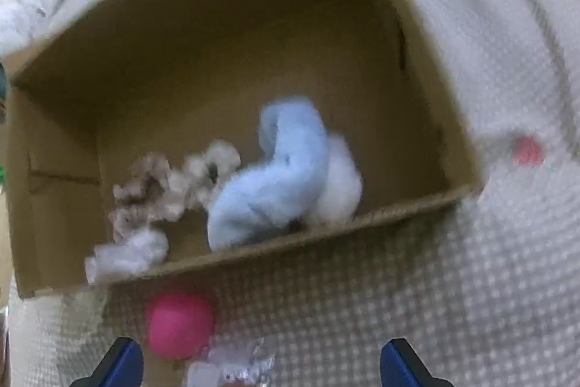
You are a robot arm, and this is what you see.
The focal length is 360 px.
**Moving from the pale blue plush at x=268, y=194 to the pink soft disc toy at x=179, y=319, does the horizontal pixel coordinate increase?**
No

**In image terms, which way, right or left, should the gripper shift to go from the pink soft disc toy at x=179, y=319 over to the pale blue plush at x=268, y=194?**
Right

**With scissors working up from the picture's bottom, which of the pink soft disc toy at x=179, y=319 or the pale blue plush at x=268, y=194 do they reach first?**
The pink soft disc toy

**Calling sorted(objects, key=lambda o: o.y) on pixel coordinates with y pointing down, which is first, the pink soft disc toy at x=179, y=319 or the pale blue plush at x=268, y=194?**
The pale blue plush

